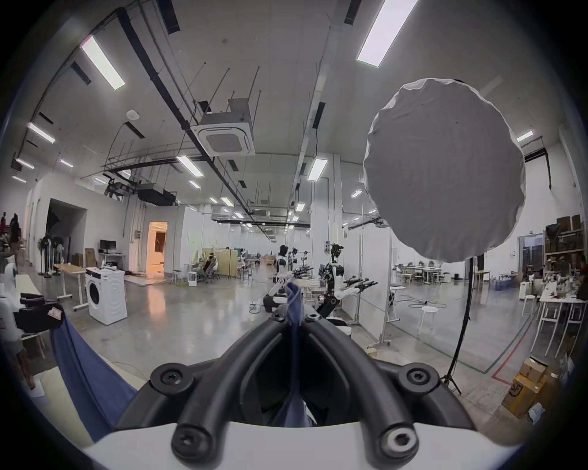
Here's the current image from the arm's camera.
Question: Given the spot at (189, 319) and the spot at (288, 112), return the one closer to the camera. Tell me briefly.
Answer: The spot at (189, 319) is the nearer one.

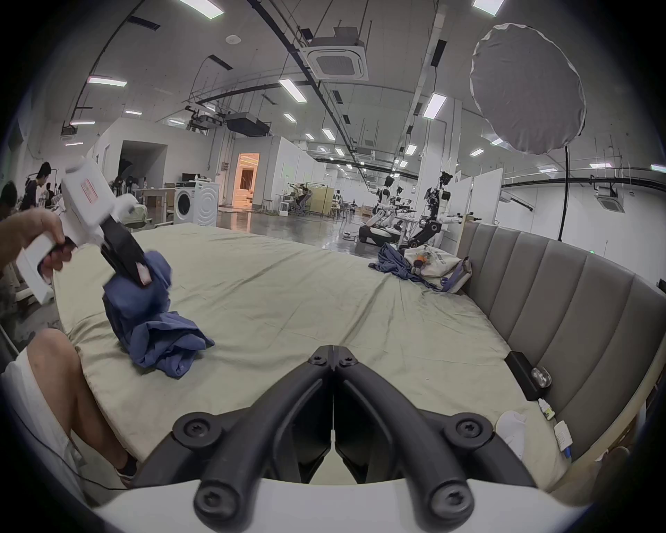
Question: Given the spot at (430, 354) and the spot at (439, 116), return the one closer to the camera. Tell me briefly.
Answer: The spot at (430, 354) is the nearer one.

